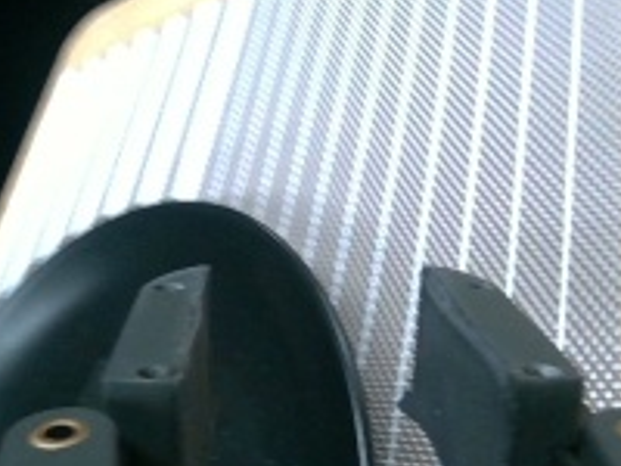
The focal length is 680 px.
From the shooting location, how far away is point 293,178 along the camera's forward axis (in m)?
0.229

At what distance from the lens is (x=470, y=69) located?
20.5 centimetres

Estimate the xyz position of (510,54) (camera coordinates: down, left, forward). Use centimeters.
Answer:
(-5.0, -5.6, 19.9)

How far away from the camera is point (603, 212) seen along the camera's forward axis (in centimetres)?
15.9

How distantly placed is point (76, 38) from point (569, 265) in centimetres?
34.6

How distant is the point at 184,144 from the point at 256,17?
64mm

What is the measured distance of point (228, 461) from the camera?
18.2cm

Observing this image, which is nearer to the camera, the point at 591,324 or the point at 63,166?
the point at 591,324

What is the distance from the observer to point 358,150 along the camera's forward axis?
0.217m

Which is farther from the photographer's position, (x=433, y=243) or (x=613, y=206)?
(x=433, y=243)

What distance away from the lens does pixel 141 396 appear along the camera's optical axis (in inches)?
2.80

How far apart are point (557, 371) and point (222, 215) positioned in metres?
0.137

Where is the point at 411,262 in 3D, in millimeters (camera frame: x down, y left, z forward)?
(8, -27, 184)

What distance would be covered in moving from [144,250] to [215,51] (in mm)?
113

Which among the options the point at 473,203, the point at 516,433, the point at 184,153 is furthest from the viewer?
the point at 184,153

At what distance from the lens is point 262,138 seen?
250 millimetres

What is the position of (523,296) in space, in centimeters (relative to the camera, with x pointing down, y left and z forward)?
(1.5, -4.9, 16.0)

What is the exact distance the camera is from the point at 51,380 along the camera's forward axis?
0.237 meters

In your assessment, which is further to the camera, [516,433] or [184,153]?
[184,153]

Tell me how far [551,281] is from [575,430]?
88 mm

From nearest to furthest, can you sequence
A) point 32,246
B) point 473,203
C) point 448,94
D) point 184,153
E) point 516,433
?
point 516,433
point 473,203
point 448,94
point 184,153
point 32,246

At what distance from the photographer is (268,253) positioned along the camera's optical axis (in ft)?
0.604

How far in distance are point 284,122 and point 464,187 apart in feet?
0.276
